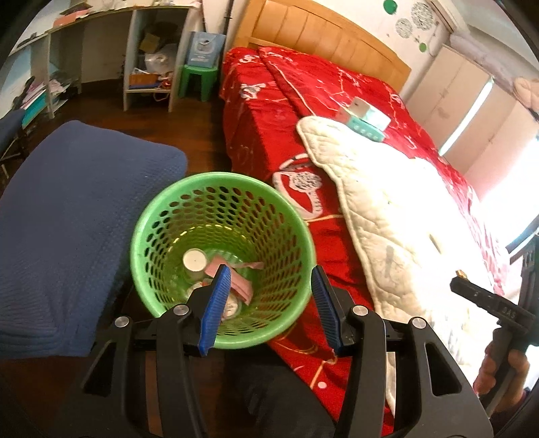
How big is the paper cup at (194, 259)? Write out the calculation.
Physical size ≈ 7.0 cm
Endpoints: (191, 248), (200, 280)
Apparent size = √((200 - 191)² + (280 - 248)²) = 33 px
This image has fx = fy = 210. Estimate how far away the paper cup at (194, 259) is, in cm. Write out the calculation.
Depth = focal length · physical size / apparent size = 210 · 7.0 / 33 = 44.5 cm
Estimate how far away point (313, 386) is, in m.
0.192
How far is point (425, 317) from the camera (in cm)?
20.7
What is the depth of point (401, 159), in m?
0.570
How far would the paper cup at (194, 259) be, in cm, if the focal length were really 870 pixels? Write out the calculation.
Depth = focal length · physical size / apparent size = 870 · 7.0 / 33 = 184.5 cm
